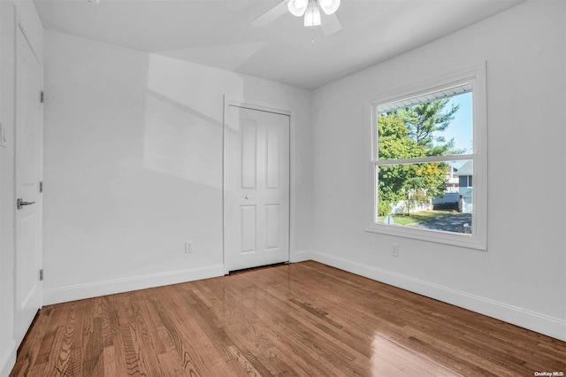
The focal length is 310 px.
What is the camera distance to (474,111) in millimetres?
2717

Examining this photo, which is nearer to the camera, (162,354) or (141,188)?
(162,354)

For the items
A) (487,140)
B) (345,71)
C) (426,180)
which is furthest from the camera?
(345,71)

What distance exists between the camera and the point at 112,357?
1.94 metres

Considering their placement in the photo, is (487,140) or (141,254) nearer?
(487,140)

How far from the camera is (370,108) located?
11.9ft

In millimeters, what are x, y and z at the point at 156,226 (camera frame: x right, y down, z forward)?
(-1345, 401, 3311)

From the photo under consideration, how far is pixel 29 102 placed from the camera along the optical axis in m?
2.33

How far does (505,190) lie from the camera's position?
2.50 metres

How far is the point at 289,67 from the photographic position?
3670 millimetres

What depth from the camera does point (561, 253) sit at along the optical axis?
7.20 ft

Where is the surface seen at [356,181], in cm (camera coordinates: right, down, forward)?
(91, -8, 380)

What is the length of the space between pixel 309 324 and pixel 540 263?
1.78m

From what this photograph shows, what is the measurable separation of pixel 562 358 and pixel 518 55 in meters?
2.15

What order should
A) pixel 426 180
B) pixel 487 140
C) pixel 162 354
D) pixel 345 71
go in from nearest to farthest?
pixel 162 354 → pixel 487 140 → pixel 426 180 → pixel 345 71

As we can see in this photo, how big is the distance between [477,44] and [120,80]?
3.33 m

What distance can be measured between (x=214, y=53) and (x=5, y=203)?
2300 mm

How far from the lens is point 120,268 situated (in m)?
3.11

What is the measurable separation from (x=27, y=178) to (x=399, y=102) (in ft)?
11.3

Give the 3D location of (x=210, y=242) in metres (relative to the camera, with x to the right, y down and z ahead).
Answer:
(-0.86, 0.64, 3.64)

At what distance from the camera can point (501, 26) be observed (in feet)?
8.19

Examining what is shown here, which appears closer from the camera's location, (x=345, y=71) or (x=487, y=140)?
(x=487, y=140)

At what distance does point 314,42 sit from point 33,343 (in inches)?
131
